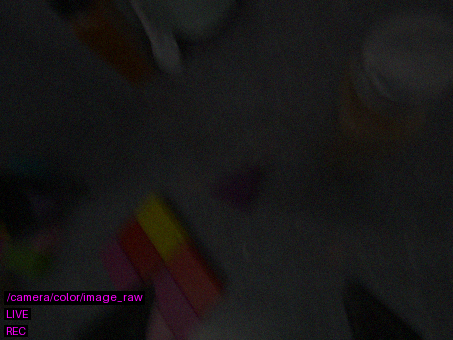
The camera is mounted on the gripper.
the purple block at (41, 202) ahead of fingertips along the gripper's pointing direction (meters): 0.151
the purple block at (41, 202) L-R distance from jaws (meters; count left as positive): 0.270
